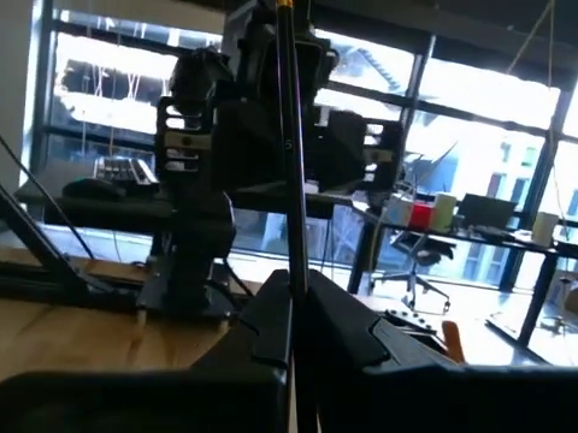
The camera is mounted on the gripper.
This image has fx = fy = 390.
[request] Depth estimate for the surface at (98, 125), please. In feet, please. A rough figure will do. Return JSON.
[reply] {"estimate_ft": 10}
[request] I want to know how far the surface at (98, 125) is from the surface at (87, 207). In feet, please. A rough figure will do. Return JSON.
[reply] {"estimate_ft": 9}
[request] How much distance separates the camera from the surface at (515, 55) (feet)? A rough figure will do. Return JSON.
[reply] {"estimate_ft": 12}
[request] Please identify which of the thin dark brush at pixel (290, 143) and the surface at (104, 28) is nearest the camera. Return JSON.
[reply] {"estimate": "thin dark brush at pixel (290, 143)"}
[request] Compared with the surface at (497, 324), is the surface at (15, 340) farther from the camera? Return JSON.
[reply] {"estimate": false}
[request] Am I right that the surface at (13, 119) is closer to the camera than the surface at (87, 207), or not? Return JSON.
[reply] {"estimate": false}
[request] Report the point-to-point distance between the surface at (497, 324) and the thin dark brush at pixel (290, 143). In feet, please. A rough figure will do. Return JSON.
[reply] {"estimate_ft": 12}
